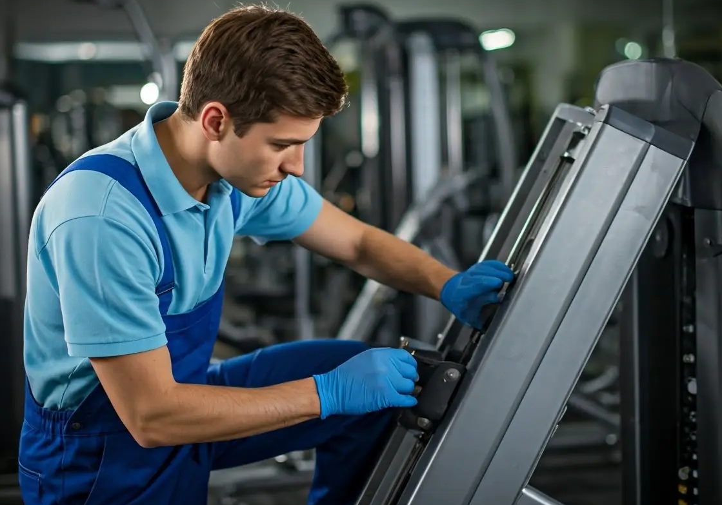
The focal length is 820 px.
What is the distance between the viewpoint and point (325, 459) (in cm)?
150

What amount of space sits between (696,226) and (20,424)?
8.19 feet

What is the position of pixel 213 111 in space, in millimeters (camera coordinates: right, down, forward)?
(-221, -211, 1231)

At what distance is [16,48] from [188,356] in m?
6.28

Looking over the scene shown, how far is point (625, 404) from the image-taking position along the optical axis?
1.58 metres

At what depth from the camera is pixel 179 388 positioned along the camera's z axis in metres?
1.21

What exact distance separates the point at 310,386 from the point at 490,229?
8.04 ft

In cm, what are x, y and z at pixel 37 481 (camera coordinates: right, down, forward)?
(-54, 38, 139)

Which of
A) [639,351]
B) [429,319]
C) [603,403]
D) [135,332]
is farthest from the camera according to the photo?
[603,403]

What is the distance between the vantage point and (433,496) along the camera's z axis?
123 cm

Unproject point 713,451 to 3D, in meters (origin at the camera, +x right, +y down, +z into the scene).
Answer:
(0.59, 0.33, 1.36)

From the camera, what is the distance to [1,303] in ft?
9.70

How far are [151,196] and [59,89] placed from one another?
6.18 m

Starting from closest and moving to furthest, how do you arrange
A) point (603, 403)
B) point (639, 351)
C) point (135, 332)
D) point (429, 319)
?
point (135, 332) → point (639, 351) → point (429, 319) → point (603, 403)

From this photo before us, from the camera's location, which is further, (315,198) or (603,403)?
(603,403)

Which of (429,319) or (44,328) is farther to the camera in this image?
(429,319)

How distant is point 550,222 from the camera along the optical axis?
1.24m

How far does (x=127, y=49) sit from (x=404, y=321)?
497 cm

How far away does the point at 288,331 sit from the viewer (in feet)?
17.2

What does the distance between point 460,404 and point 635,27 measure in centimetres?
610

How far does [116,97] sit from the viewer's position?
712cm

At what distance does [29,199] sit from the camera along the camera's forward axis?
3.03 meters

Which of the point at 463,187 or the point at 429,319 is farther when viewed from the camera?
the point at 463,187
